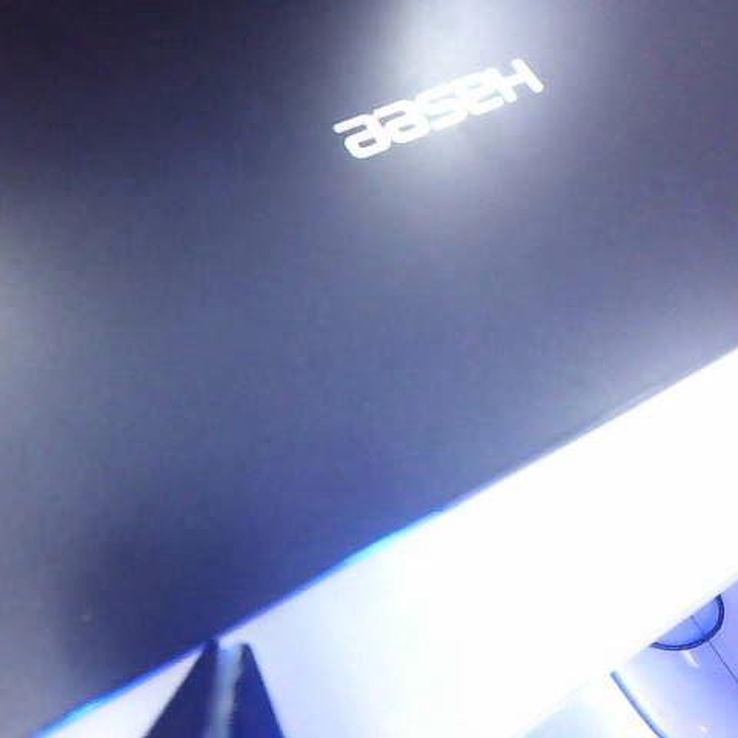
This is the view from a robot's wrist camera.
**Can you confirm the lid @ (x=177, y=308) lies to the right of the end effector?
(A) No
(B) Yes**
(A)

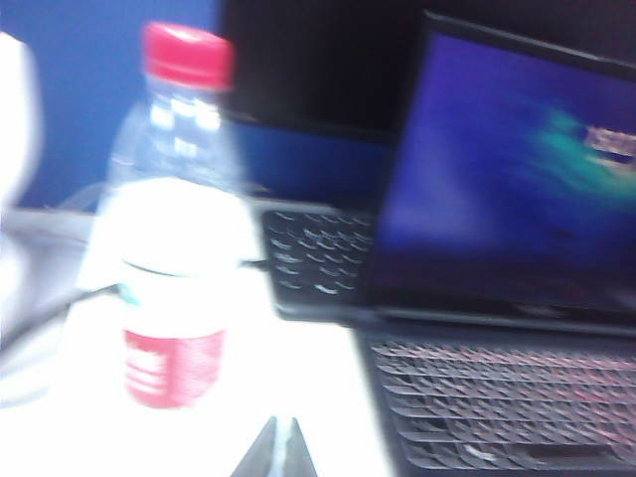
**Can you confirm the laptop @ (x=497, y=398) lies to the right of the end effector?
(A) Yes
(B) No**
(A)

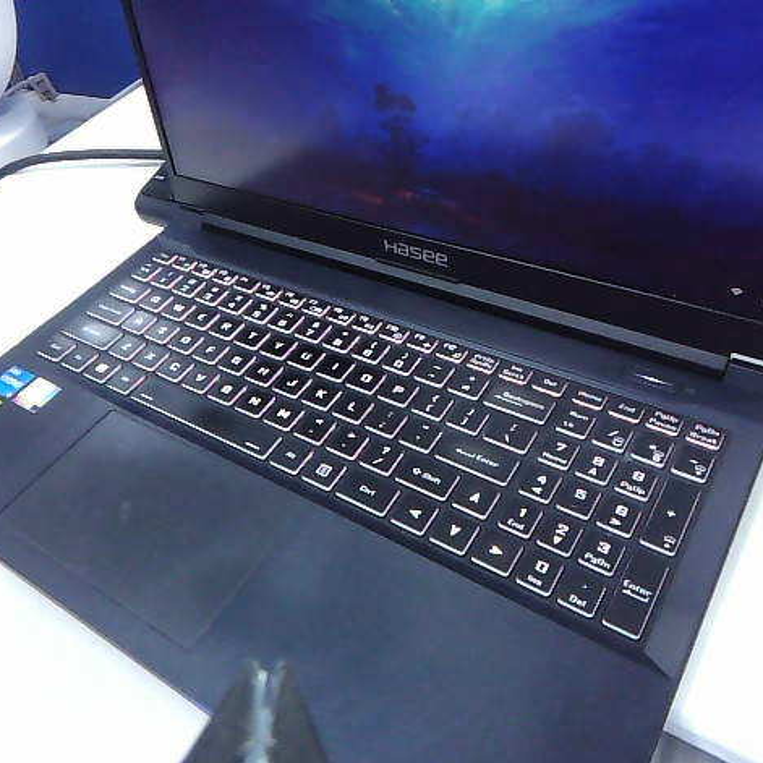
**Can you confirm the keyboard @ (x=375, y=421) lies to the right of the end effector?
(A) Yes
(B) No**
(A)

